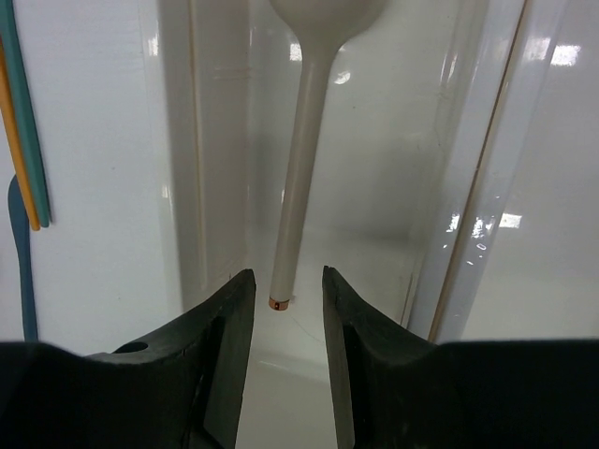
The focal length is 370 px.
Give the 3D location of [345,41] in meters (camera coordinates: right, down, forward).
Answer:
(0.017, -0.071, 0.141)

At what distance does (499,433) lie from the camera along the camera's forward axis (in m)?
0.03

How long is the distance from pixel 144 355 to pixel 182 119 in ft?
0.27

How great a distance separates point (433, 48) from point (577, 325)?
0.13m

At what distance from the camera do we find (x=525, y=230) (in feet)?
0.50

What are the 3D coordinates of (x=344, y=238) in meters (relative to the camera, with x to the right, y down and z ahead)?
(0.021, 0.006, 0.175)

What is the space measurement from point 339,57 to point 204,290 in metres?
0.11

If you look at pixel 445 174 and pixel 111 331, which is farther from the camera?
pixel 111 331

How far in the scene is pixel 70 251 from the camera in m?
0.24

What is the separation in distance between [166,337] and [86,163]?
165 millimetres

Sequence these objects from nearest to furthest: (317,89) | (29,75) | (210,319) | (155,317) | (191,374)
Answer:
(191,374), (210,319), (317,89), (29,75), (155,317)

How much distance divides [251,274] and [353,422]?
0.08 meters

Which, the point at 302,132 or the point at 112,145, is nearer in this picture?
the point at 302,132

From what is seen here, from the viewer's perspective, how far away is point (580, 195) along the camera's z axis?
0.14 meters

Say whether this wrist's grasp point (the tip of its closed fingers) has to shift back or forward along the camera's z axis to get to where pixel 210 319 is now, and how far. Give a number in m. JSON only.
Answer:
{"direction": "back", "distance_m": 0.058}

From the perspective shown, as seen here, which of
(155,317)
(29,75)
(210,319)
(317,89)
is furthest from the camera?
(155,317)

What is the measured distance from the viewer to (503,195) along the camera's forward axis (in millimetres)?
95

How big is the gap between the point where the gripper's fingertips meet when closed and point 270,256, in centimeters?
4.3

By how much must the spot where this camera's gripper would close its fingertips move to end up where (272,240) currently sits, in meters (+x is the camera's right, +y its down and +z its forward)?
(-0.009, -0.012, 0.038)

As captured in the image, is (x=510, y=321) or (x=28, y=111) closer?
(x=510, y=321)

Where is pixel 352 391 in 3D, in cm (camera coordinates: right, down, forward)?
(0.9, 2.7, 6.2)

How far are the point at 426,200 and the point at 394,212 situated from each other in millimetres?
15

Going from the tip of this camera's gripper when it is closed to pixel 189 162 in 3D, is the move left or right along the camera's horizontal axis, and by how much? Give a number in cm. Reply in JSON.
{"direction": "left", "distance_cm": 3.4}

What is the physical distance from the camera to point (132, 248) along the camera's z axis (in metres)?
0.22

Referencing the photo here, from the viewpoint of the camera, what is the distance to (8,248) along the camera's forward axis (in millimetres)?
254

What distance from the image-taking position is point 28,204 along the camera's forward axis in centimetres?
22.4

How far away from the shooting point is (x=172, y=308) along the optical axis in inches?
5.80
